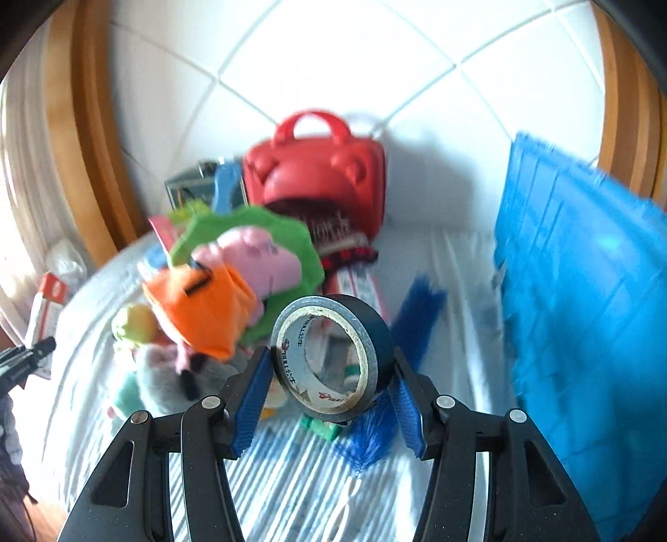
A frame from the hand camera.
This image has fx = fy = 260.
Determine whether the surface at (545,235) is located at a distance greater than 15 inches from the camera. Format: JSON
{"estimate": false}
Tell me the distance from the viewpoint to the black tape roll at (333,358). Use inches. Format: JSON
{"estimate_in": 14.1}
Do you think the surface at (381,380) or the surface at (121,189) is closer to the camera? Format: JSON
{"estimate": "surface at (381,380)"}
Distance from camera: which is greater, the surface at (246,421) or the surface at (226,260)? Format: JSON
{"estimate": "surface at (226,260)"}
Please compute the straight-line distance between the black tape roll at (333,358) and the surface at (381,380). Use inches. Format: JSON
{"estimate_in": 10.8}
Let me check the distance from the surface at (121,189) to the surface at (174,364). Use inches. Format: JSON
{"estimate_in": 31.1}
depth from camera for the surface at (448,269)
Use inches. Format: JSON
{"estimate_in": 18.7}
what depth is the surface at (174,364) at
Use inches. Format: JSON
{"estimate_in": 8.9}
